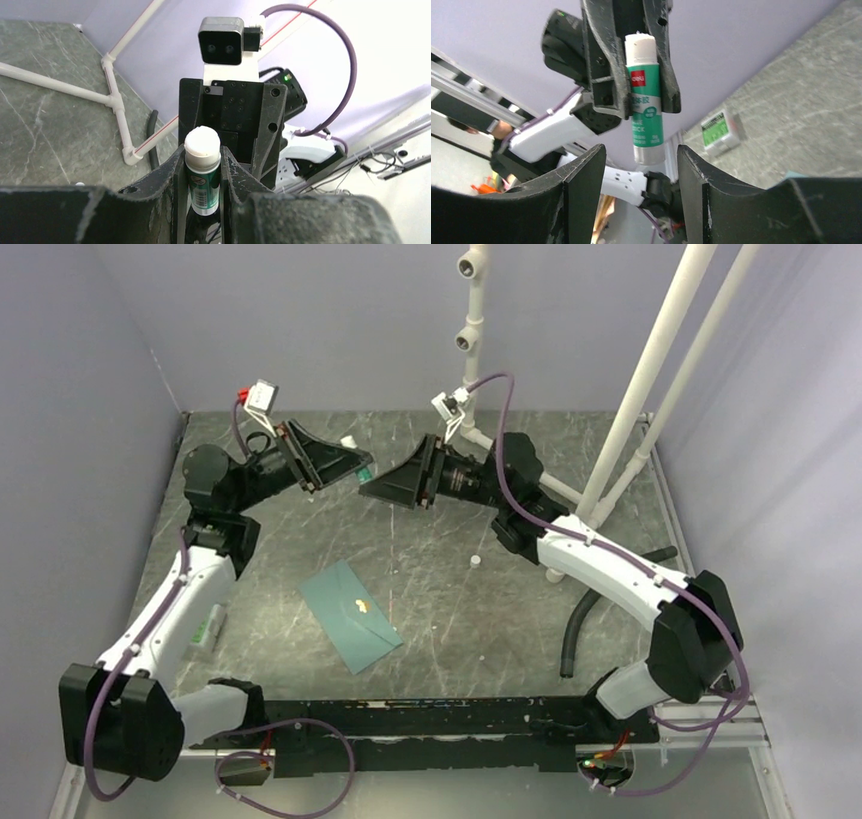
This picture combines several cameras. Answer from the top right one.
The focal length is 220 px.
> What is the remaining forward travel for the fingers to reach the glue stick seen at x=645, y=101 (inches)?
0.3
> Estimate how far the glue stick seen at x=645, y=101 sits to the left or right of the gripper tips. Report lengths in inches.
right by 0.1
